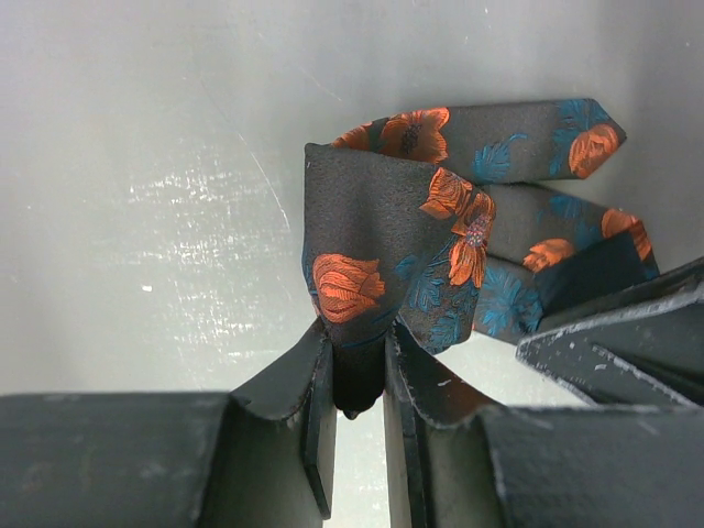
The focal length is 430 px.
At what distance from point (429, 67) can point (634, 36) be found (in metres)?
0.083

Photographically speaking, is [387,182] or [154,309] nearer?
[387,182]

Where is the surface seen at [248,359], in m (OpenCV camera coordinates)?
(-0.057, 0.049, 0.225)

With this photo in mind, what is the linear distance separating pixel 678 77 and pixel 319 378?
0.196 m

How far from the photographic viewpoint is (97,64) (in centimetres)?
18.3

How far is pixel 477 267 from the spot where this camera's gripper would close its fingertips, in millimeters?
48

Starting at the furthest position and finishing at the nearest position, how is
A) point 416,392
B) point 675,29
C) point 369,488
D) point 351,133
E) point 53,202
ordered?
point 369,488, point 53,202, point 675,29, point 351,133, point 416,392

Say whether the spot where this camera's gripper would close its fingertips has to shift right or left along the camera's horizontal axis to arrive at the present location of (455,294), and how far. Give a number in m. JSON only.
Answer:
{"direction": "right", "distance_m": 0.035}

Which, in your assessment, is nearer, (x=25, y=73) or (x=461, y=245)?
(x=461, y=245)

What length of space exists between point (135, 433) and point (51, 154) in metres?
0.214

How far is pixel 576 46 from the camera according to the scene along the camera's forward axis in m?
0.175

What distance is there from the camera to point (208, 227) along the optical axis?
203 mm

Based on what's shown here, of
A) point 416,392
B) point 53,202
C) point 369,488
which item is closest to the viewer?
point 416,392

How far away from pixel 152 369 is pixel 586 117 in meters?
0.242

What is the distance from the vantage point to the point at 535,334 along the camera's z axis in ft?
0.617

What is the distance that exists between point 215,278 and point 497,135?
0.477ft

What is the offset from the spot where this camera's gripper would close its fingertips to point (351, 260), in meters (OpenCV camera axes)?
(-0.002, -0.020, -0.046)

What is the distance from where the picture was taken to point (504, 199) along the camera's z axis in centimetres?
18.8

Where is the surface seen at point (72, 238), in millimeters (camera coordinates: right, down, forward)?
(-139, -13, 207)

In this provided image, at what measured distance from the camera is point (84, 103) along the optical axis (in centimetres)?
18.8

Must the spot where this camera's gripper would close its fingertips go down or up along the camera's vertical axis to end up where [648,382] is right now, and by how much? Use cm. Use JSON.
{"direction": "down", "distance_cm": 2.4}

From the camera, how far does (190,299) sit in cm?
21.5

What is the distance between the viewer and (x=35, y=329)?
0.732ft

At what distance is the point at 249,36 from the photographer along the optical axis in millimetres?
178

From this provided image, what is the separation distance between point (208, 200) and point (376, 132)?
0.301ft

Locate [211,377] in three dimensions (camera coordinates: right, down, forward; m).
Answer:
(-0.078, 0.060, 0.229)

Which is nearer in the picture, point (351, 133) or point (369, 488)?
point (351, 133)
